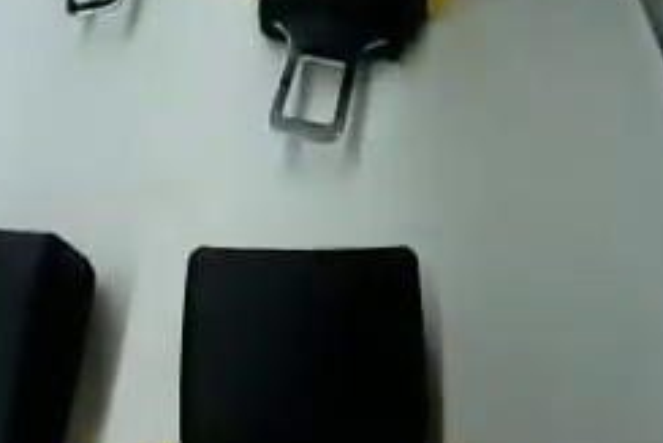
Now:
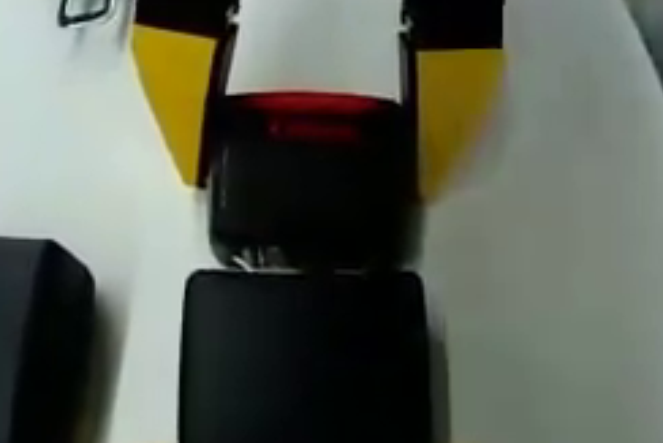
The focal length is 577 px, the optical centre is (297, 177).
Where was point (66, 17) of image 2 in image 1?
[75, 4]
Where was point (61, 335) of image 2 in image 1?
[60, 327]
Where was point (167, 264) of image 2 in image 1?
[167, 257]
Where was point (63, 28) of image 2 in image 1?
[72, 15]
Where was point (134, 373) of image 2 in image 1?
[133, 366]
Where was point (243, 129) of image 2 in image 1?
moved
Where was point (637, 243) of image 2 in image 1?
[642, 250]
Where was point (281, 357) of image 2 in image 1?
[278, 358]
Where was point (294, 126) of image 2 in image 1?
moved
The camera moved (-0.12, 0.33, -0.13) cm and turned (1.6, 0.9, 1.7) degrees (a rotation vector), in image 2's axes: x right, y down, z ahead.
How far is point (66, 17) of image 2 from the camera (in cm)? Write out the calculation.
Same point in image 1: (75, 4)
Lens distortion: too large to triangulate
Depth by eye ≈ 19.6 cm
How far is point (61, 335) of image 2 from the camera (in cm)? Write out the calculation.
Same point in image 1: (60, 327)
Lens distortion: too large to triangulate
Depth by eye ≈ 12.4 cm
